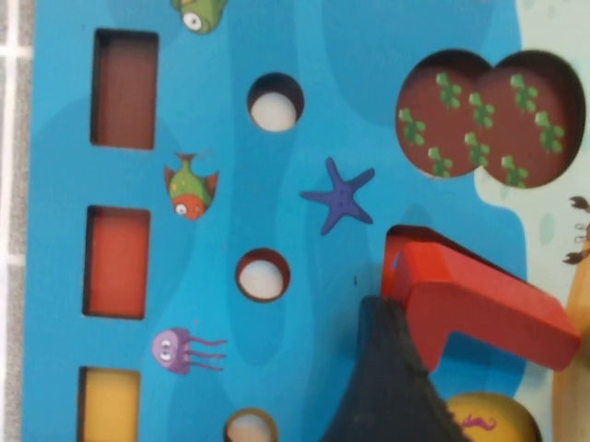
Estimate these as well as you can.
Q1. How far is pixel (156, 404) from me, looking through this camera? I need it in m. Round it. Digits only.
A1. 0.14

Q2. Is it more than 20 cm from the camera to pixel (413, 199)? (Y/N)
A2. N

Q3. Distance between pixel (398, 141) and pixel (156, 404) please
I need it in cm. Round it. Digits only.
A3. 9

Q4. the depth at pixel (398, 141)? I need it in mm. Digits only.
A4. 132

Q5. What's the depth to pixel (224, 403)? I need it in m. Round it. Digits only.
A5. 0.14

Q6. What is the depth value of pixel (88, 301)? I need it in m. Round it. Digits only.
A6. 0.14

